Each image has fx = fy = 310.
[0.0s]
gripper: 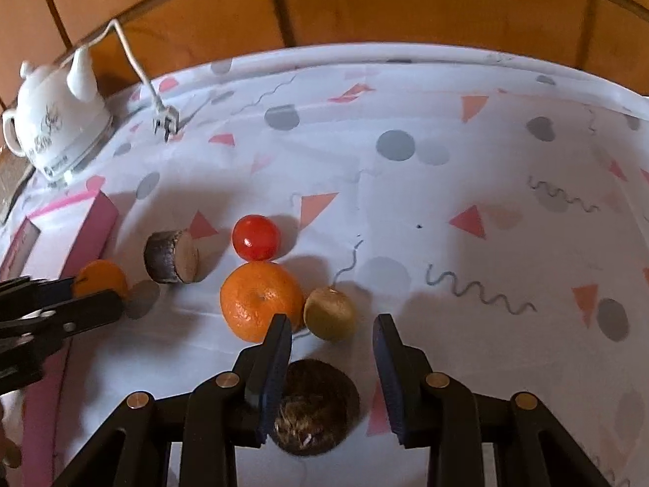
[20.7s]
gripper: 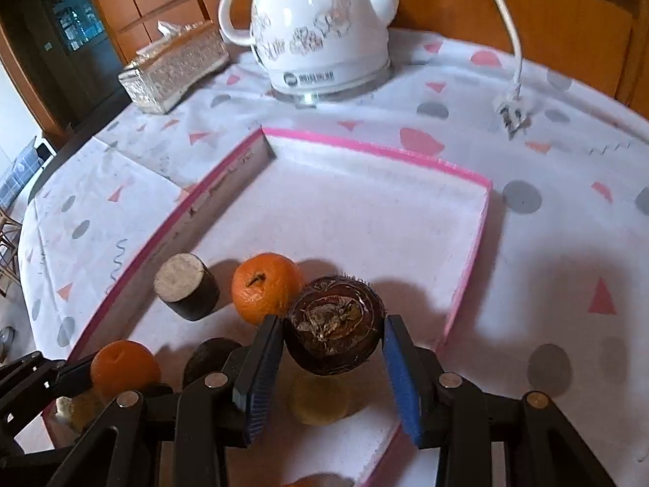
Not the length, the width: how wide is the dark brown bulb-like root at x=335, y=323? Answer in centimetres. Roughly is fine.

4

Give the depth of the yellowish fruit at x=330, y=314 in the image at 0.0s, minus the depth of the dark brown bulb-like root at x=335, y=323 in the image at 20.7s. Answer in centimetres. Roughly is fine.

2

